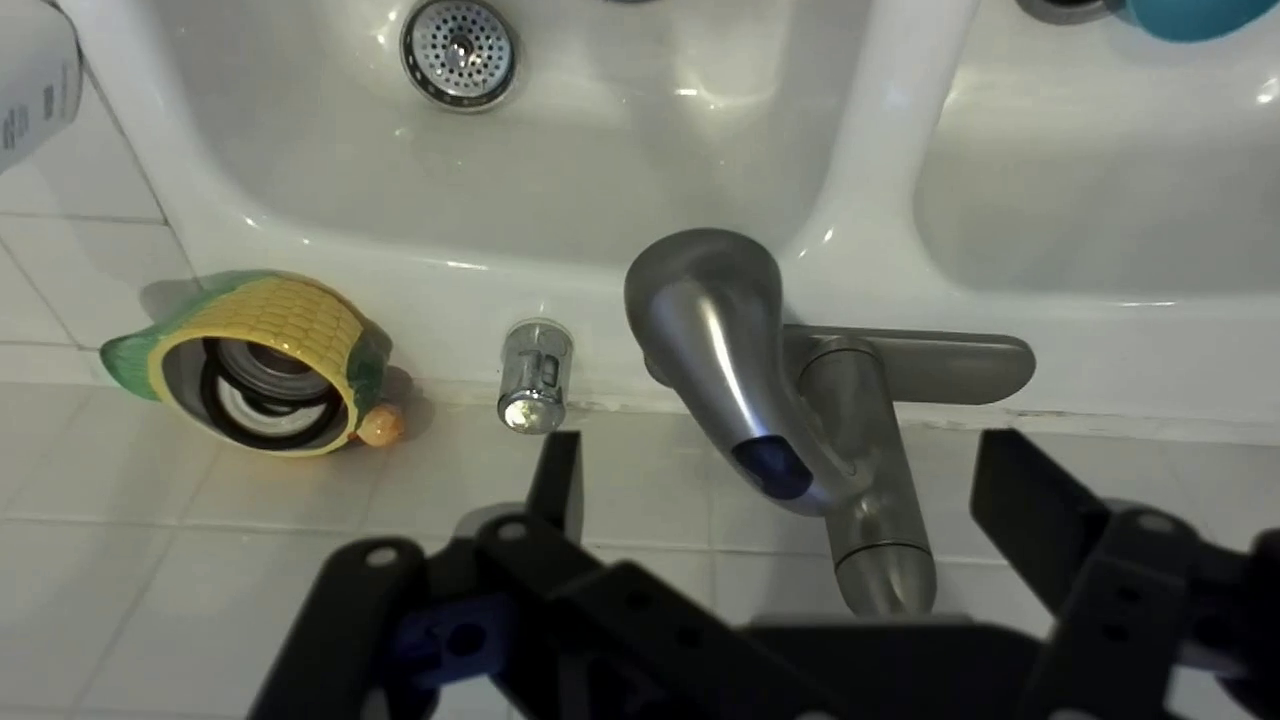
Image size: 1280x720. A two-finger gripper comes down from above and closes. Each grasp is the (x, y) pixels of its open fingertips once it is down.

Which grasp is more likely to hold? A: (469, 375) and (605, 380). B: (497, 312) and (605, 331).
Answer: A

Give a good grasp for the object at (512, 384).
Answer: [[486, 367], [586, 385]]

